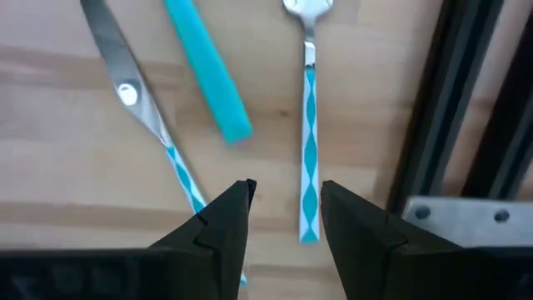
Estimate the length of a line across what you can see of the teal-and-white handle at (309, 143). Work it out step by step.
Physical size ≈ 14.7 cm
Edge pixels: (309, 40), (309, 242)
Size in pixels = 242 - 40 = 202 px
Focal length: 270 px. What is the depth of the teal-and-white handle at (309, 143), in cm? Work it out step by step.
Distance = focal length × physical size / size in pixels = 270 × 14.7 / 202 = 19.6 cm
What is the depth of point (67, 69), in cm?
16.2
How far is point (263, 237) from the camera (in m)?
0.217
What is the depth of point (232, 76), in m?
0.170
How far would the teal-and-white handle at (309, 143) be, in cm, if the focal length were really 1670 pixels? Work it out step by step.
Distance = focal length × physical size / size in pixels = 1670 × 14.7 / 202 = 121.5 cm
